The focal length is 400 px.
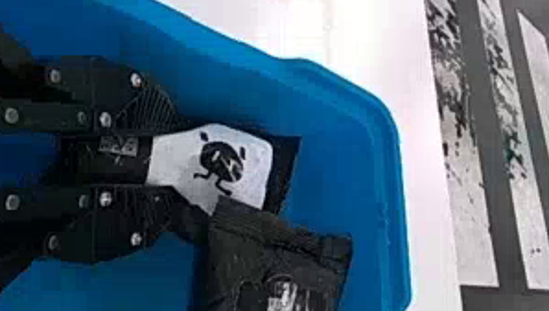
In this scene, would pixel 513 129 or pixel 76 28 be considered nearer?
pixel 76 28

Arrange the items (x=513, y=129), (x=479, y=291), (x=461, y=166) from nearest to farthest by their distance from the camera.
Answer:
(x=479, y=291)
(x=461, y=166)
(x=513, y=129)

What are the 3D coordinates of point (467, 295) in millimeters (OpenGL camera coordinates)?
(836, -610, -1661)

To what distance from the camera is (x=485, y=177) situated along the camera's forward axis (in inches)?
80.65

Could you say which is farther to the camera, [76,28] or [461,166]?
[461,166]

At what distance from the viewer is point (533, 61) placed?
3043 millimetres

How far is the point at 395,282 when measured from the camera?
20.5 centimetres

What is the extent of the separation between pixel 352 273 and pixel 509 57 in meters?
3.121

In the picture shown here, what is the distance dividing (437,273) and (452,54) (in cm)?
215.1

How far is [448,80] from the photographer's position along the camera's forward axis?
2086 mm

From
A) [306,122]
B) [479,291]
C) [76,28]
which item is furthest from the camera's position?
[479,291]

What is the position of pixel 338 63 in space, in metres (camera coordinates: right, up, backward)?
(0.055, 0.079, -0.342)

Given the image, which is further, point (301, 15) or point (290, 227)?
point (301, 15)

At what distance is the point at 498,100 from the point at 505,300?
49.23 inches

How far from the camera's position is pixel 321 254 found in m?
0.204

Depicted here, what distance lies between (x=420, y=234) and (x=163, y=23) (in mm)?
275

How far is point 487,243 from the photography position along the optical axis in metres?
1.873

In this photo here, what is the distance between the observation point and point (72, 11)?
16.2 cm

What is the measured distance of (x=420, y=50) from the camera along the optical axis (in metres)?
0.435

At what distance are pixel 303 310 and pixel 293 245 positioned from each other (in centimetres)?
3.0

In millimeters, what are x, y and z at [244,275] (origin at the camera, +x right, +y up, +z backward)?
(-13, -52, -176)

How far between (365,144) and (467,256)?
1.784 meters

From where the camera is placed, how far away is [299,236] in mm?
198
